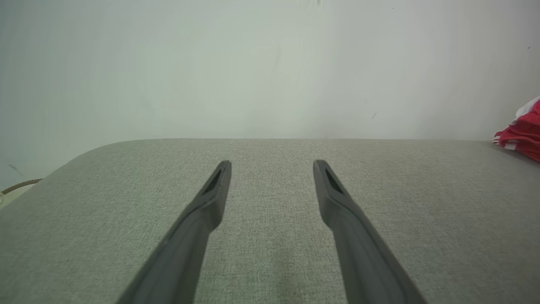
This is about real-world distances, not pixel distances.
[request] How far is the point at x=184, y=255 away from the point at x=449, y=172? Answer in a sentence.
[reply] Measured in 3D, the distance from the point at x=184, y=255 to the point at x=449, y=172 is 32.9cm.
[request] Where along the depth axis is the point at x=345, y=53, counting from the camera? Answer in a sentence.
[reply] The distance between the lens and the point at x=345, y=53 is 45.2cm.
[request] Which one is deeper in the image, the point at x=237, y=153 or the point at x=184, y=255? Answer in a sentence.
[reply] Given the point at x=184, y=255 and the point at x=237, y=153, the farther one from the lens is the point at x=237, y=153.
